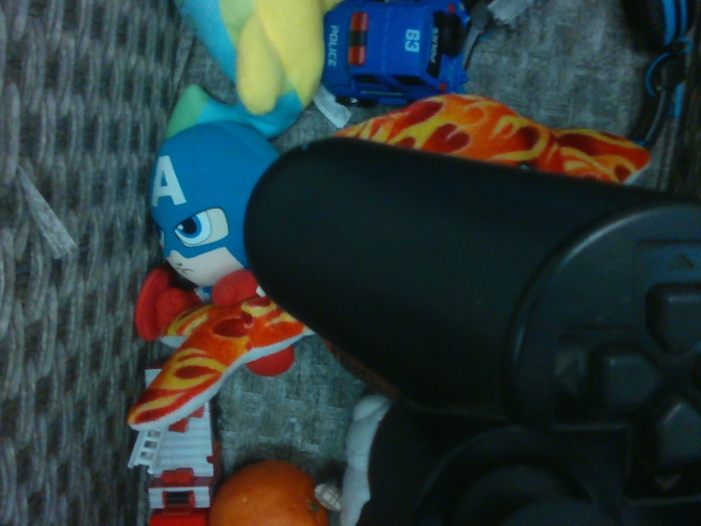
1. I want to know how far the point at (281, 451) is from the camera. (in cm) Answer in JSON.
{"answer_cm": 46.7}
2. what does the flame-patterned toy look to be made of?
soft plush fabric
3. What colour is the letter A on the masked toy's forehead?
The letter A is white.
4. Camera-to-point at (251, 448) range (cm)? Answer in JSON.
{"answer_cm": 46.7}
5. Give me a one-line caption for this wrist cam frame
A black game controller in front of a jumble of toys in a woven basket.
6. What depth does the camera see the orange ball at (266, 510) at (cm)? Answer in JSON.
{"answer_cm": 41.8}
